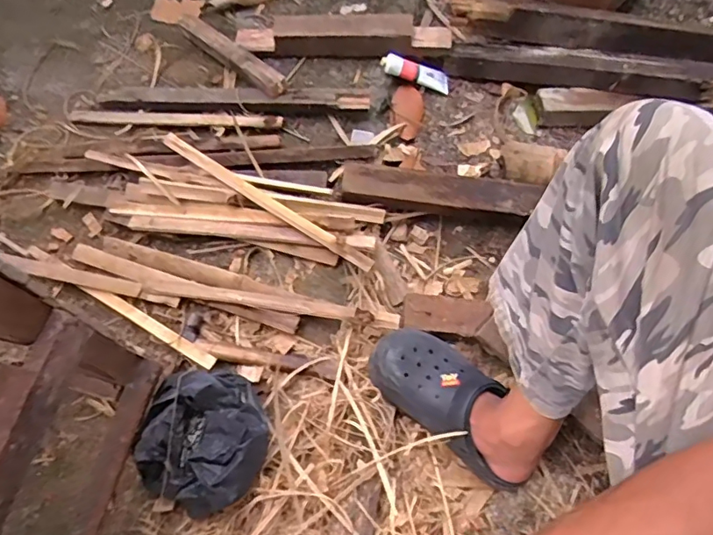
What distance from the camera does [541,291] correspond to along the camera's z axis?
55.3 cm

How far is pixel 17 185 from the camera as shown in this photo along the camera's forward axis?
0.897m

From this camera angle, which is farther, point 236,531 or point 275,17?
point 275,17

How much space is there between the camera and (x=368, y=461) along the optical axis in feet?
2.301

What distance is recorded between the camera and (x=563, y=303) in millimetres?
522

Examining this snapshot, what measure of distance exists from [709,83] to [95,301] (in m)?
1.108

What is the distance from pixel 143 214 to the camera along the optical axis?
0.830 m

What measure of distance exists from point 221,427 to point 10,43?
2.859 feet

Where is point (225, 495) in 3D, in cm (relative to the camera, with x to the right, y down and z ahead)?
(-16.4, 28.6, 65.1)

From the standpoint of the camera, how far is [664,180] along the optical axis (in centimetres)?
40.4

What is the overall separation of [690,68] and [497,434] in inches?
30.01

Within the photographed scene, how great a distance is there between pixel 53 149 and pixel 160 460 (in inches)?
22.58

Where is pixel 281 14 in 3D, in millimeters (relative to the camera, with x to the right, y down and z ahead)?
(-146, -491, 1025)

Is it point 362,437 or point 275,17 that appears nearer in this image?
point 362,437

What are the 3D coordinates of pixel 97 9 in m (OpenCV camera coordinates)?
(-0.513, -0.512, 1.050)

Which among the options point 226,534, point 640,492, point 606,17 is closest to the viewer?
point 640,492

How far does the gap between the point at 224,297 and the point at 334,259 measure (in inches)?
7.05

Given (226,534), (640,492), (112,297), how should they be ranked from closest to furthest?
(640,492)
(226,534)
(112,297)

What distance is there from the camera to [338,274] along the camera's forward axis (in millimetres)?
837

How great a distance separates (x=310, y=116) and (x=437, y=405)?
541 mm

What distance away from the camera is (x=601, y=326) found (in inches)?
17.76

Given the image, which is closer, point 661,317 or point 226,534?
point 661,317

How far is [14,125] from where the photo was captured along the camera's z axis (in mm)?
941
